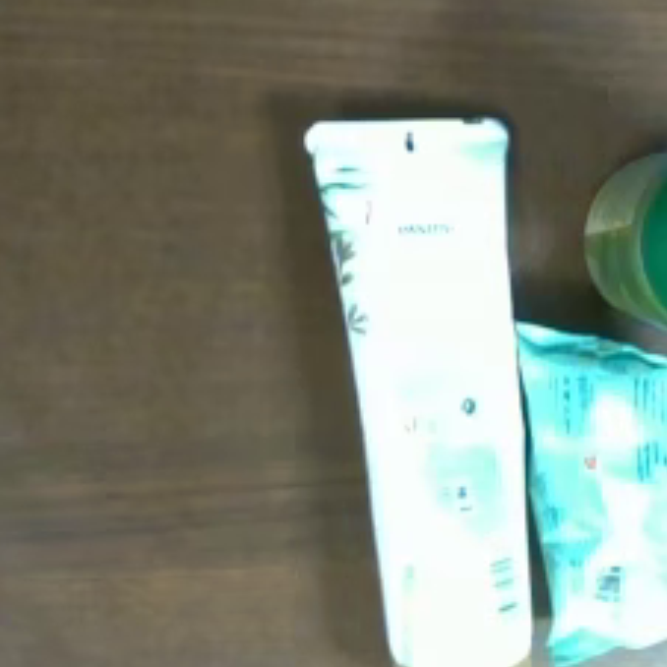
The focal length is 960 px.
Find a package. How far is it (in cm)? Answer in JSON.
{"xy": [647, 582], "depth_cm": 33.9}
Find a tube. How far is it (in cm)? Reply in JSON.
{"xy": [411, 172], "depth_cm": 34.0}
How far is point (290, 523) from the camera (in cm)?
35.1
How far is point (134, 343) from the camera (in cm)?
34.6
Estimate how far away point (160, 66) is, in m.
0.349
